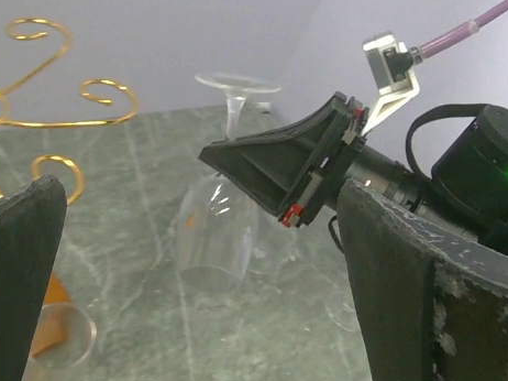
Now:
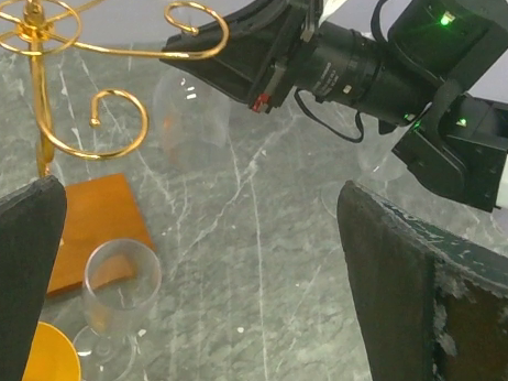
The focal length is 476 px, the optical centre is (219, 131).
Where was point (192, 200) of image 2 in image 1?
[116, 270]
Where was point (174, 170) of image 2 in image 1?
[96, 242]
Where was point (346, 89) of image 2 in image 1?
moved
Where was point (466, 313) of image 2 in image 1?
on the gripper
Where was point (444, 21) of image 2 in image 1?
moved
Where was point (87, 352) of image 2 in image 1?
out of view
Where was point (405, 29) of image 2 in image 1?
moved
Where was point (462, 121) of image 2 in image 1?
moved
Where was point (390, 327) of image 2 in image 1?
on the gripper
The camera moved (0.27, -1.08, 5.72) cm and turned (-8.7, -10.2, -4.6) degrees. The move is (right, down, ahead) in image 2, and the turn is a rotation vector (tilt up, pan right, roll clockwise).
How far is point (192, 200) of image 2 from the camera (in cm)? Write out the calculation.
In image 1: (116, 270)
Lens distortion: small
Without the rotation = (116, 270) rotated by (8.7, 10.2, 4.6) degrees = (197, 187)
Shift in y = 187 - 200 = -13 px
Pixels from centre = 187 - 131 = 56 px
Depth = (focal length · move down - pixels from centre · move ahead) / shift = (476 · (-1.08) - 56 · 5.72) / (-13) = (-514.08 - 320.32) / (-13) = -834.4 / (-13) = 64.2 cm
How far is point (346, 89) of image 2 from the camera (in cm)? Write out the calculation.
In image 1: it moved, so can't triangulate
Depth by eye ≈ 36.0 cm
